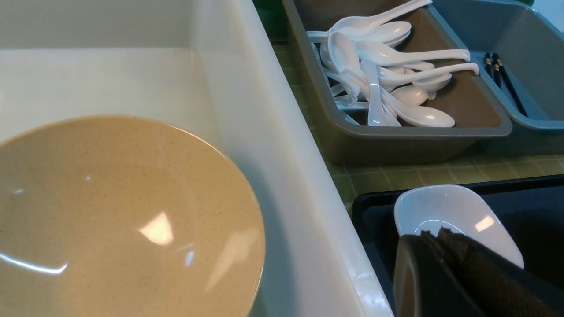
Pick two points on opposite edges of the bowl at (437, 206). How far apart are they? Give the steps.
Actual size ≈ 12.5 cm
Opposite edges: (396, 201), (506, 231)
Size in the image = √((506 − 396)² + (231 − 201)²) = 114 px
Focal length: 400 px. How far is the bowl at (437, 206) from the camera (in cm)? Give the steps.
Distance from the camera = focal length × actual size ÷ size in the image = 400 × 12.5 ÷ 114 = 43.9 cm
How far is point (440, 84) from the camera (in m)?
0.532
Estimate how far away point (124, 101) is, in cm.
48.3
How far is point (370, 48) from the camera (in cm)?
58.1
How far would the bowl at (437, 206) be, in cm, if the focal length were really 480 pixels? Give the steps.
Distance from the camera = focal length × actual size ÷ size in the image = 480 × 12.5 ÷ 114 = 52.6 cm
